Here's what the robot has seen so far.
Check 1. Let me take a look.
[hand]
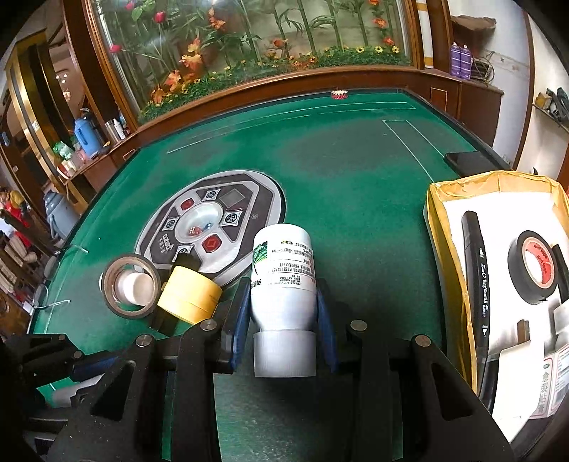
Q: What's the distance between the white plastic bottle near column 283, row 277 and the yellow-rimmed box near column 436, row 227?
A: Approximately 11.0 cm.
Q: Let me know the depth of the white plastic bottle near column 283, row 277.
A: Depth: 9.7 cm.
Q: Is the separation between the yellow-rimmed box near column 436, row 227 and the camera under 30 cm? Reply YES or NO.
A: YES
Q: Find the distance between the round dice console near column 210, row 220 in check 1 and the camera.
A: Estimated at 22.3 cm.
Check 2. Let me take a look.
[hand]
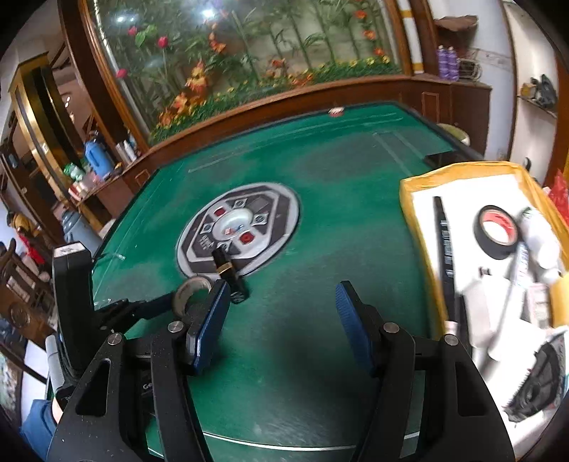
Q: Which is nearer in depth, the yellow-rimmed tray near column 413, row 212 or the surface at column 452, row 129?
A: Closer: the yellow-rimmed tray near column 413, row 212
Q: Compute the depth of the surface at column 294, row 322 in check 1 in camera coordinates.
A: The surface at column 294, row 322 in check 1 sits about 8.9 cm away.
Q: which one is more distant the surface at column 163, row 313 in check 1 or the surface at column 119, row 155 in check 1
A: the surface at column 119, row 155 in check 1
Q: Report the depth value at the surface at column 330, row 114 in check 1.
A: Close to 35.3 cm.
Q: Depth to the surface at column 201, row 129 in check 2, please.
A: Close to 113.9 cm.
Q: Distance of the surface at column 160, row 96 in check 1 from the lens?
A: Roughly 98.7 cm.
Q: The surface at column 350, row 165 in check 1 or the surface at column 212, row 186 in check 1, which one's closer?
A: The closer one is the surface at column 350, row 165 in check 1.
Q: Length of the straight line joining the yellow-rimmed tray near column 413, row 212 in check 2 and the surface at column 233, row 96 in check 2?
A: roughly 127.4 cm
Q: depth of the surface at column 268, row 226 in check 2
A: 27.2 cm.
